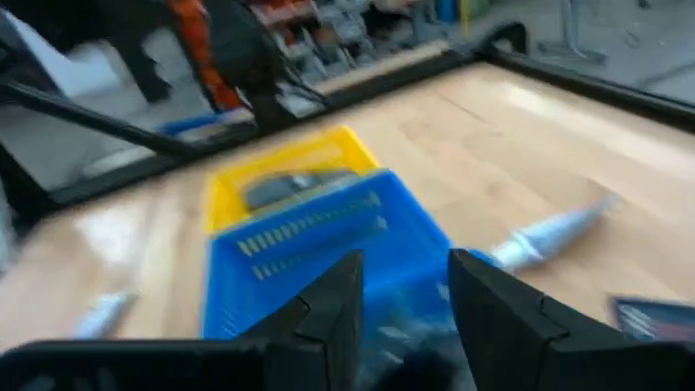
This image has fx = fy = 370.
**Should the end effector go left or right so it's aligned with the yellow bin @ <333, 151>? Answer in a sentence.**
Relative to the gripper, the yellow bin @ <333, 151> is on the left.

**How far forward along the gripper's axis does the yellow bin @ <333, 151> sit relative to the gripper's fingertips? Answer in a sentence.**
For the fingertips to be even with the yellow bin @ <333, 151>, the arm must advance 0.293 m.

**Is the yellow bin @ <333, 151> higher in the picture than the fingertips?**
Yes.

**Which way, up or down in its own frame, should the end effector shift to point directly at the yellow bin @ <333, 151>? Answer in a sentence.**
To aim directly at the yellow bin @ <333, 151>, the end effector must shift, in its own frame, down.

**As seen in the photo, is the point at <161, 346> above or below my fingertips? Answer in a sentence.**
In the photo, the point at <161, 346> is below the fingertips.

